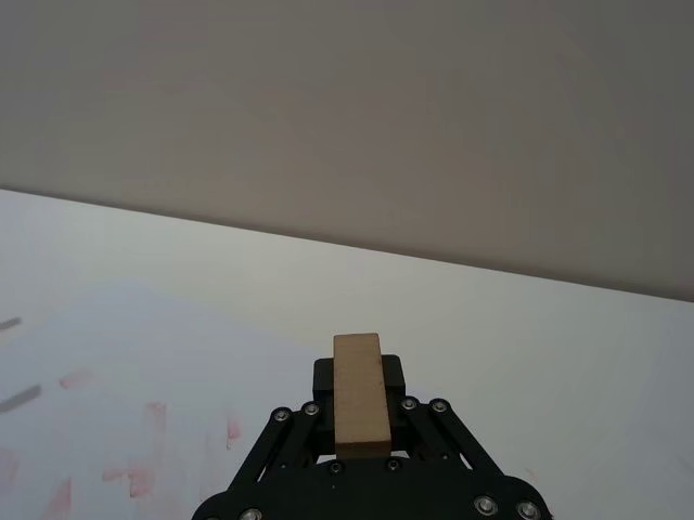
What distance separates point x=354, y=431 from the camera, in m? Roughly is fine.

About 0.13 m.

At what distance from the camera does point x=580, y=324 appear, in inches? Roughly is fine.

About 12 in.

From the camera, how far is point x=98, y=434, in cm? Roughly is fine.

About 24 cm.

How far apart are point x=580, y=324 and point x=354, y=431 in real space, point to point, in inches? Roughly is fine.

About 9 in.

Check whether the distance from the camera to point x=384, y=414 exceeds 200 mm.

No.

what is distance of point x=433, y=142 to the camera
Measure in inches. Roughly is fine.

About 13 in.

